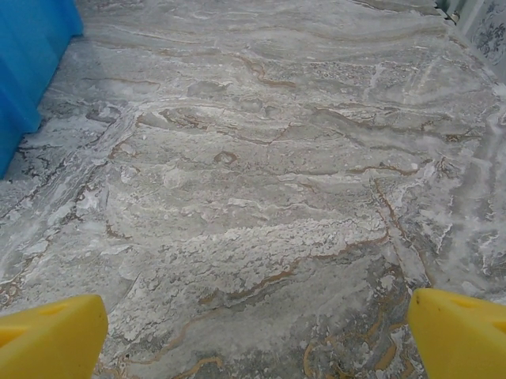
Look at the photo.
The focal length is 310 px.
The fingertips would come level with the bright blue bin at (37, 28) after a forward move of 19.5 centimetres.
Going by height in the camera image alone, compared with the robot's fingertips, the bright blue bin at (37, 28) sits higher.
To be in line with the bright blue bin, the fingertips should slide 16.5 centimetres left.
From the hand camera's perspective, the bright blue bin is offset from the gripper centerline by 8.4 centimetres up.
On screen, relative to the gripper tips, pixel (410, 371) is lower.
